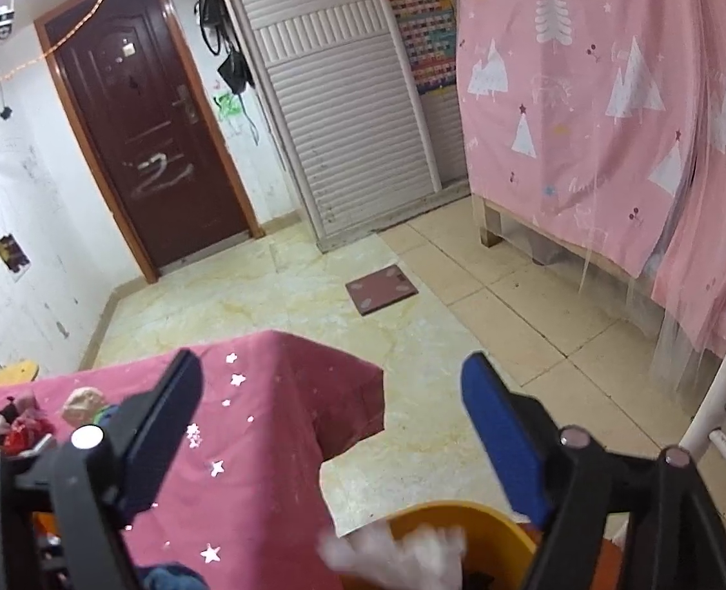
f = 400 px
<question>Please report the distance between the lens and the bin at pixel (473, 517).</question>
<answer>30 cm</answer>
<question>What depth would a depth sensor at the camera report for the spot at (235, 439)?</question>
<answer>29 cm</answer>
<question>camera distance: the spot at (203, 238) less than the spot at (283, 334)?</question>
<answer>no</answer>
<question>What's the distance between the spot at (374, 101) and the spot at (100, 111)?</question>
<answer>175 cm</answer>
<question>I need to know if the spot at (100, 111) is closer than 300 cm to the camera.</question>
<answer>yes</answer>
